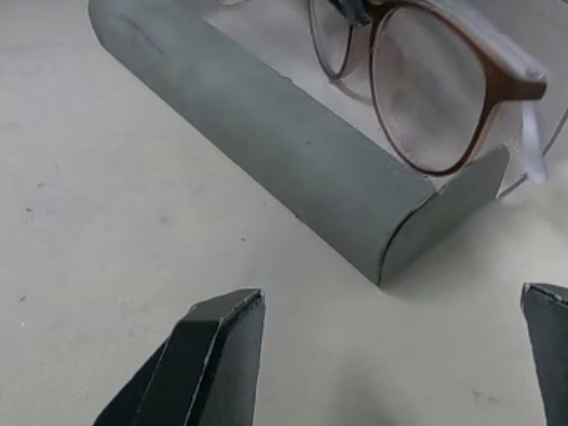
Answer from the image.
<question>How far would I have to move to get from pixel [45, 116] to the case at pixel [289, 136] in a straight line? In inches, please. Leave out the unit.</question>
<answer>3.4</answer>
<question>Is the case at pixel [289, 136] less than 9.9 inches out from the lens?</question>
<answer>Yes.</answer>
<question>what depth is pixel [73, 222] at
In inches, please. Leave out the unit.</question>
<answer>6.5</answer>
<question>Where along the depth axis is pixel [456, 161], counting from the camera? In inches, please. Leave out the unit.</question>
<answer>6.6</answer>
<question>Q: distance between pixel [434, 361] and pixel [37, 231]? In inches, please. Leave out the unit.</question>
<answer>4.3</answer>
